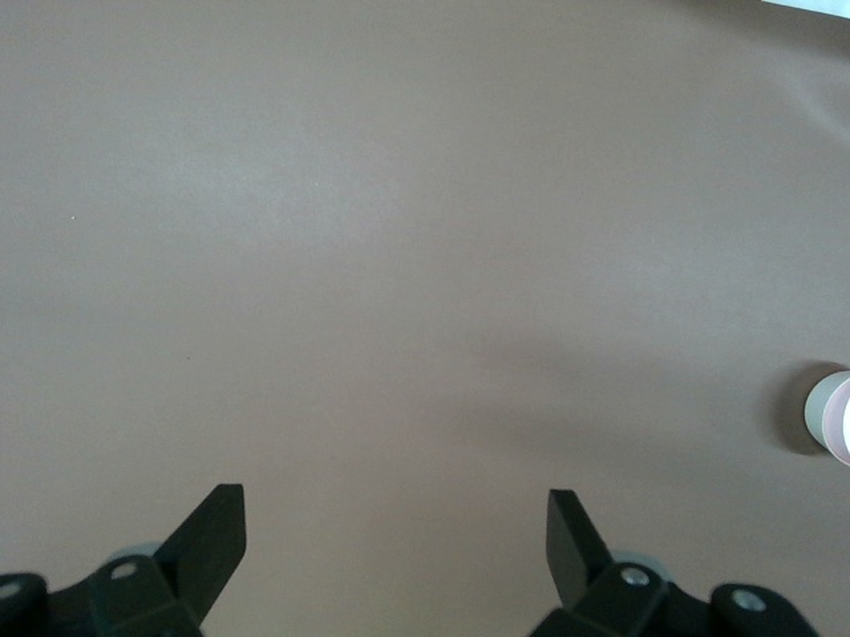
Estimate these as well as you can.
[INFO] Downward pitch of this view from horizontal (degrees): 85°
